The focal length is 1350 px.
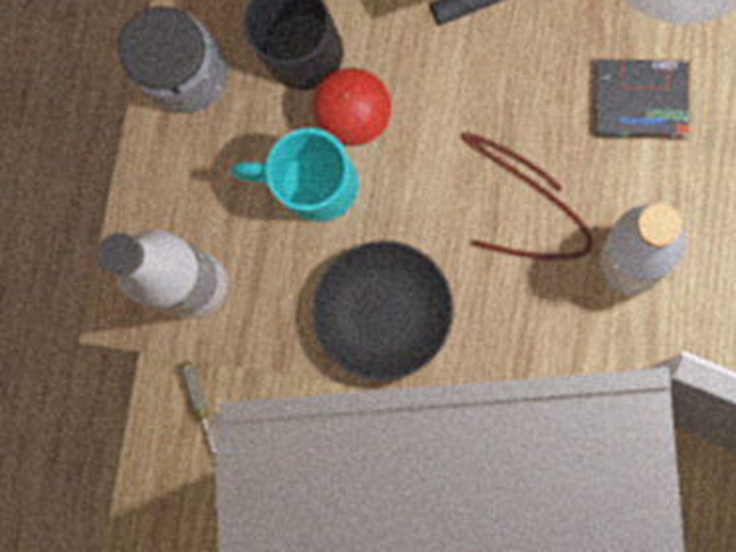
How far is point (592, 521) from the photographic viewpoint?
0.653m

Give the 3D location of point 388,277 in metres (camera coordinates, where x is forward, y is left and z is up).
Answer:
(1.213, -0.019, -0.002)

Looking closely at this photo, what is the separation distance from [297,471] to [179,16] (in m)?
0.599

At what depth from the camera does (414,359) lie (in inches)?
46.93

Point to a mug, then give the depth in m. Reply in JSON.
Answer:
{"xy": [307, 175], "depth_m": 1.232}

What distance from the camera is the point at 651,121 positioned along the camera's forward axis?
1180 millimetres

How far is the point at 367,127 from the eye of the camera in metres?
1.180

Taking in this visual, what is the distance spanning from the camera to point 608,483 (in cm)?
65.4

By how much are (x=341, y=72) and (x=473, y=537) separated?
615mm

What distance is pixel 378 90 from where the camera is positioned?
46.53 inches

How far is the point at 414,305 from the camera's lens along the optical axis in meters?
1.208

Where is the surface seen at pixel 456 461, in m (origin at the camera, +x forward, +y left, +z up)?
(0.663, -0.043, -0.091)

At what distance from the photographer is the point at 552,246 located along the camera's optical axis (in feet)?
3.951

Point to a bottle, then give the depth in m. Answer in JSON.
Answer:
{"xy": [165, 272], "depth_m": 1.067}
